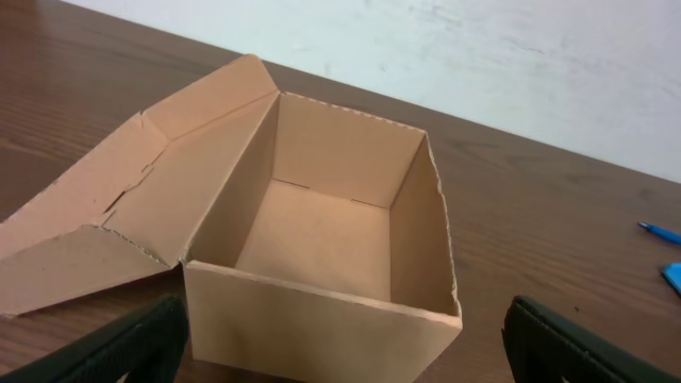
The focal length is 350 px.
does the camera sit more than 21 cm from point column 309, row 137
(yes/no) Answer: yes
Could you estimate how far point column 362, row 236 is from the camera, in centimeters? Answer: approximately 33.2 cm
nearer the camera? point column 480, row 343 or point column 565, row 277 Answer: point column 480, row 343
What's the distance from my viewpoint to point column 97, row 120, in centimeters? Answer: approximately 36.0 cm
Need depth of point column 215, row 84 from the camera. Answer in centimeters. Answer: approximately 30.4 cm
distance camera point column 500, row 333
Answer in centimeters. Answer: approximately 28.8 cm
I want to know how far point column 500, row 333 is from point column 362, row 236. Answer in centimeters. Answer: approximately 14.4 cm
